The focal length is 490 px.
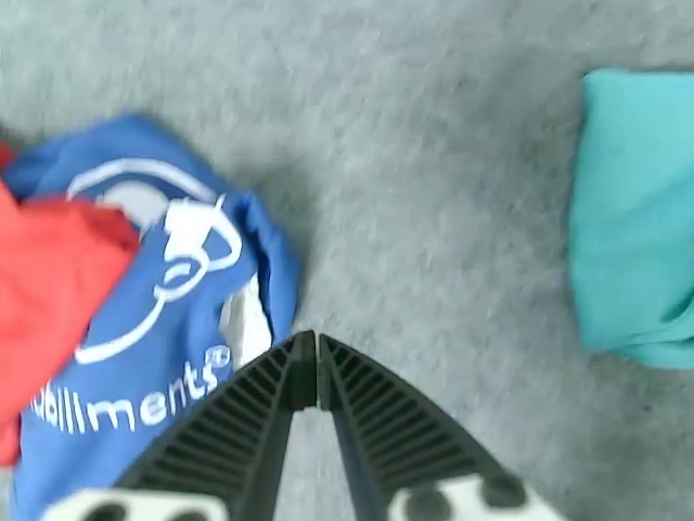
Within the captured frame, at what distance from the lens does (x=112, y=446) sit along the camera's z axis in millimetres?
230

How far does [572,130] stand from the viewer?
0.262 metres

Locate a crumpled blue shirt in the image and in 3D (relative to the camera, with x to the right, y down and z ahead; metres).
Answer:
(164, 327), at (-0.083, 0.030, 0.226)

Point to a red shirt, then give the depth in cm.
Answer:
[49, 272], 21.8 cm

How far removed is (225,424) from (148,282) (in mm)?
140

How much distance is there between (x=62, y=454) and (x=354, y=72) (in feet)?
0.815

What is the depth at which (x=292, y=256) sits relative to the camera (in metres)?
0.250

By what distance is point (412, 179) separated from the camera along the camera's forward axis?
27.5 cm

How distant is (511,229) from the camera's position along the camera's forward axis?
0.267 metres

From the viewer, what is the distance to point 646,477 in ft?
0.849

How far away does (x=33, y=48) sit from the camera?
1.018ft

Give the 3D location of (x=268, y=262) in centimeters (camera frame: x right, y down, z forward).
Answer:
(-3.8, 0.0, 24.4)

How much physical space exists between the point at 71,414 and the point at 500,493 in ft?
0.705

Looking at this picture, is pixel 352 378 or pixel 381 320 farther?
pixel 381 320

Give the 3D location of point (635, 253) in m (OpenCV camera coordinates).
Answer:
(0.150, -0.004, 0.254)

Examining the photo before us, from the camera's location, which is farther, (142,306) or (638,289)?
(638,289)

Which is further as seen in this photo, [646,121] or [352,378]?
[646,121]

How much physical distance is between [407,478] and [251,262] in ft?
0.528

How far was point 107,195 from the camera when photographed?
0.265 m
